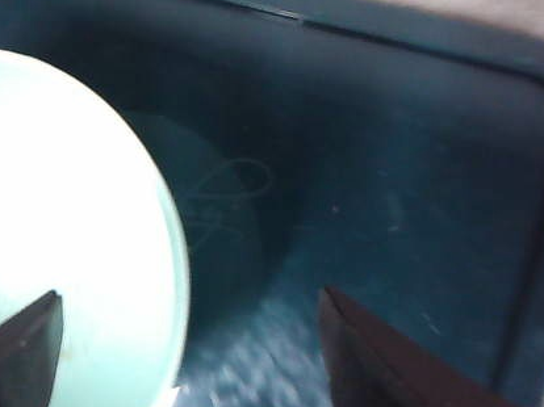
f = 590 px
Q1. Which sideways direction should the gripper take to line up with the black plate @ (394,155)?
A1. right

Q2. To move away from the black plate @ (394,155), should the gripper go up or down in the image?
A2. down

